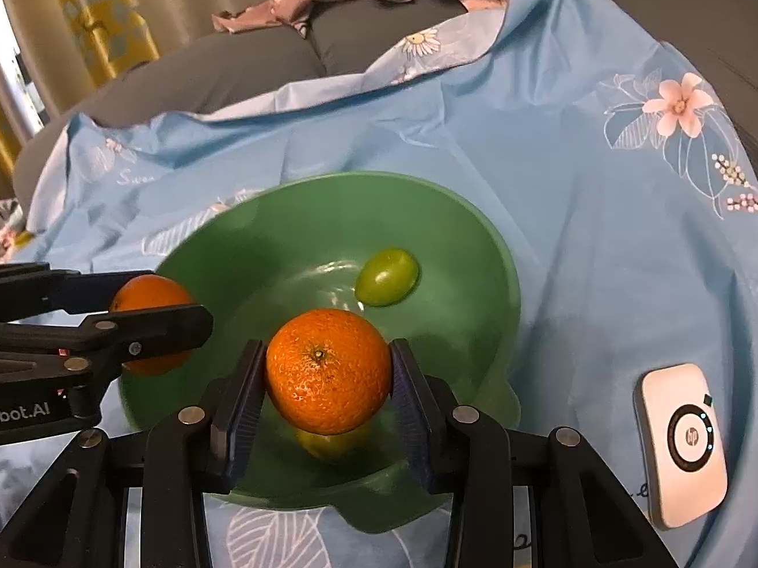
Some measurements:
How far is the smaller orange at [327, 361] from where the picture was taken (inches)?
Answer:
about 3.9 inches
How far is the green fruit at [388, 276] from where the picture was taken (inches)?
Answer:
about 8.8 inches
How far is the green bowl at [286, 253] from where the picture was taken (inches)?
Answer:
about 10.3 inches
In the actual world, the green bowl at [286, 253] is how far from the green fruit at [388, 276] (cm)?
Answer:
about 8.0 centimeters
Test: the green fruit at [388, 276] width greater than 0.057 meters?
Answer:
no
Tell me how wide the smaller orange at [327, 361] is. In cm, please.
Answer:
about 3.8 centimeters
